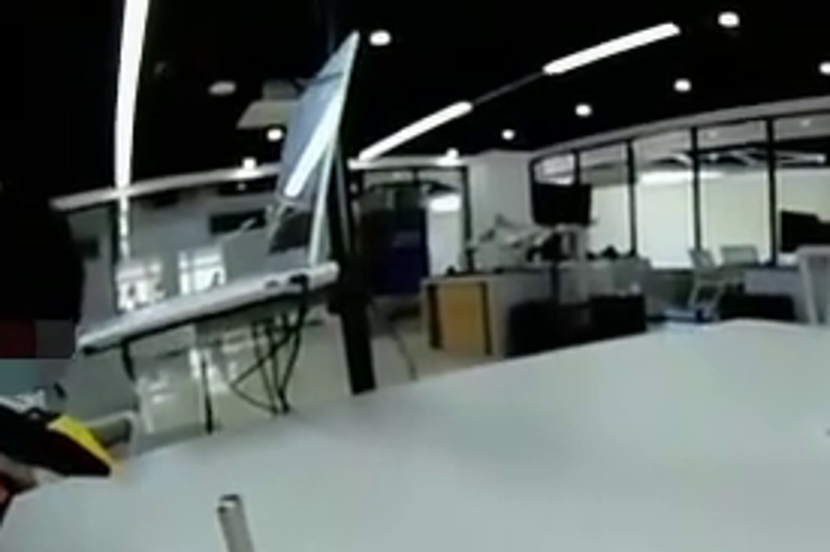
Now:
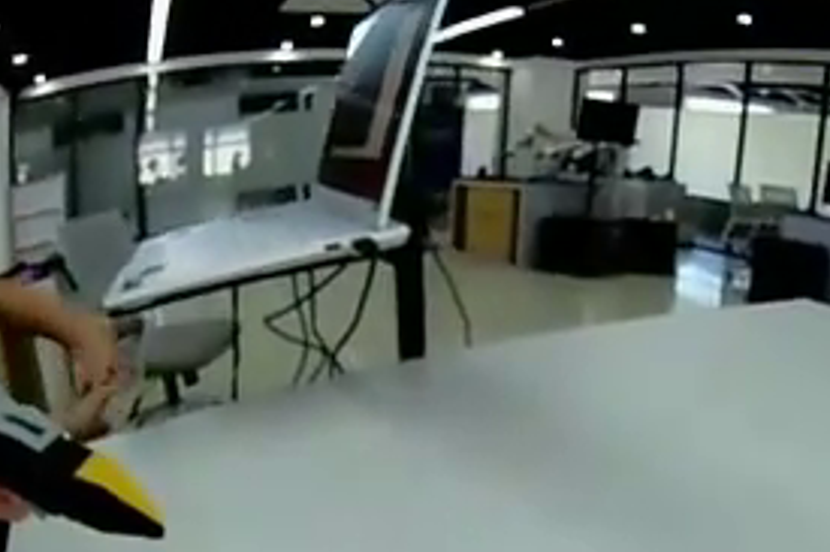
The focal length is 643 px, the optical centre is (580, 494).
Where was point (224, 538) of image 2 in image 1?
[179, 515]
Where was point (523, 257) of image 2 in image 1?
[499, 348]
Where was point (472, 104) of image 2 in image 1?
[434, 205]
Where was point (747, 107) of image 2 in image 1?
[698, 173]
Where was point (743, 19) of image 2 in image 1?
[682, 86]
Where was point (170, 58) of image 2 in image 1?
[138, 182]
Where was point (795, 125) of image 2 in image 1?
[747, 184]
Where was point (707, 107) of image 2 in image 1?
[661, 179]
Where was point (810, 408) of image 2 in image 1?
[731, 385]
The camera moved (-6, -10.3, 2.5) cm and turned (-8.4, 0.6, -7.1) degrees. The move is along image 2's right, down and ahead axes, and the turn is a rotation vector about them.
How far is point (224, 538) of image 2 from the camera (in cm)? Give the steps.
Match in image 1: (179, 515)
Lens distortion: too large to triangulate
Depth by eye ≈ 35.2 cm
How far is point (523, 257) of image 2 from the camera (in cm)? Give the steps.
Match in image 1: (499, 348)
Lens distortion: too large to triangulate
Depth by eye ≈ 467.5 cm
